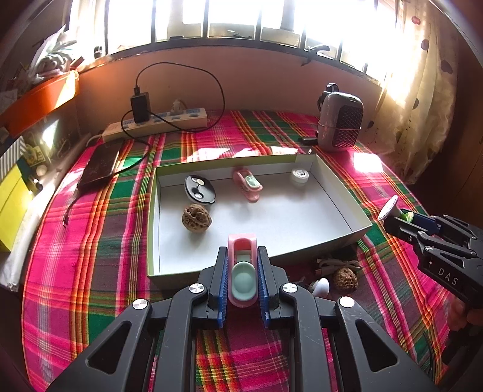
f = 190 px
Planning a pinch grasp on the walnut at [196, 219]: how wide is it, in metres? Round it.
0.03 m wide.
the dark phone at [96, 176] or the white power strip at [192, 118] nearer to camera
That would be the dark phone.
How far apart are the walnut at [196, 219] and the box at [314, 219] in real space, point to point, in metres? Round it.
Straight line: 0.15 m.
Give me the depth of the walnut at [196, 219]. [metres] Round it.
Roughly 0.18 m.
